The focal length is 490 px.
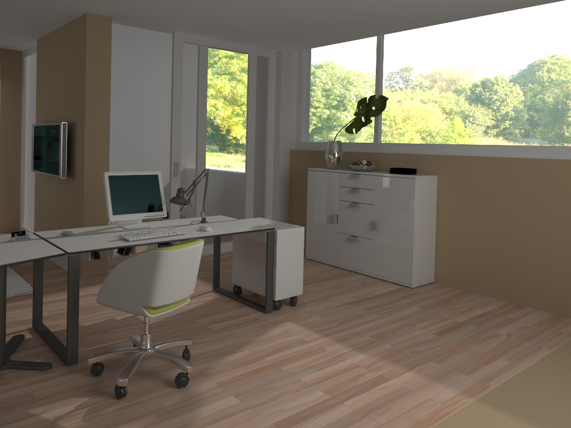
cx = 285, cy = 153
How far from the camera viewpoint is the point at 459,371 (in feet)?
9.91

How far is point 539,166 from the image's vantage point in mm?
4224

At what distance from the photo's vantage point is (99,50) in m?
4.95

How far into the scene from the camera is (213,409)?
252cm

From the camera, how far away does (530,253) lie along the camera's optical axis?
4.29 m

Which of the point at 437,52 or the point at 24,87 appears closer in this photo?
the point at 437,52

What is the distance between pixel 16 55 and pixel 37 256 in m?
5.28

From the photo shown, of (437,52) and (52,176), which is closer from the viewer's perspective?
(437,52)

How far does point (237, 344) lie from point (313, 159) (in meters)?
3.31

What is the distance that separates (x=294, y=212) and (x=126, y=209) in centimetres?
319

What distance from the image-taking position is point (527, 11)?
4.42 m

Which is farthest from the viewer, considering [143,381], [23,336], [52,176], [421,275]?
[52,176]

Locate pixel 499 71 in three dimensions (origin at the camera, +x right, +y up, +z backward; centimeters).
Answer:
(201, 77, -461)

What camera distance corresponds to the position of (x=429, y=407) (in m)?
2.60

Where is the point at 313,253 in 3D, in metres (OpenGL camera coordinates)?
(0.33, -1.18, -5.80)

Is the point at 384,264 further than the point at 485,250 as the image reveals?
Yes

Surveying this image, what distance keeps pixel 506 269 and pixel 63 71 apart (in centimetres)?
496

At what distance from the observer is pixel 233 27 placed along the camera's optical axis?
5.33m

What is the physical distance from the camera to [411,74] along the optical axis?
5.35 meters

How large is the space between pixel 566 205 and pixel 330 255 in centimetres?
248

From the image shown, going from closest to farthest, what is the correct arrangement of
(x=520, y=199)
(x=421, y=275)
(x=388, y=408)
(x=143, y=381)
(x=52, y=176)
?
(x=388, y=408) → (x=143, y=381) → (x=520, y=199) → (x=421, y=275) → (x=52, y=176)

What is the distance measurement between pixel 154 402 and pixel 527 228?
336 cm

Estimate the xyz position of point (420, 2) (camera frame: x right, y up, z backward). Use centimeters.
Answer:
(117, 130, -424)
